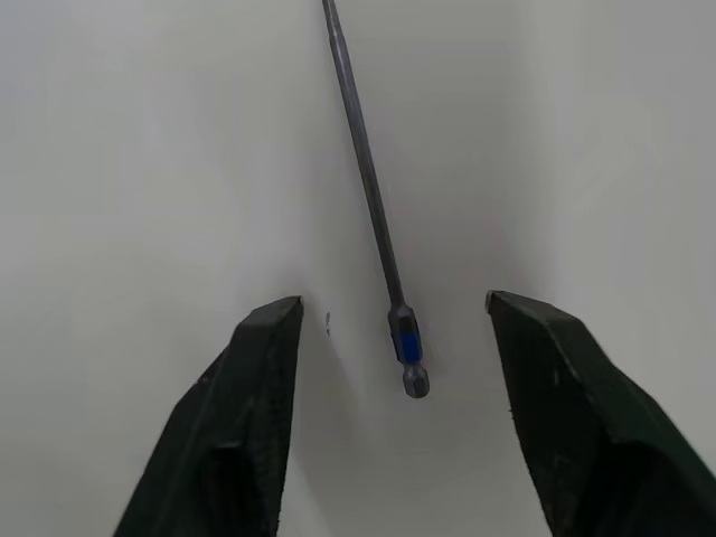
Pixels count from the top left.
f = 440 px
[INFO] lens-to-spot at pixel (385,423) distance (m): 0.110
[INFO] the spot at pixel (246,398) depth value (m): 0.065
[INFO] camera range to the spot at pixel (368,158) (m): 0.098
[INFO] viewer distance to the spot at pixel (425,52) (m): 0.093
[INFO] the spot at pixel (383,461) depth from viewpoint (m): 0.112
[INFO] the spot at pixel (262,102) distance to camera (m): 0.094
[INFO] Euclidean distance the spot at pixel (246,398) to the spot at pixel (385,423) (m): 0.056
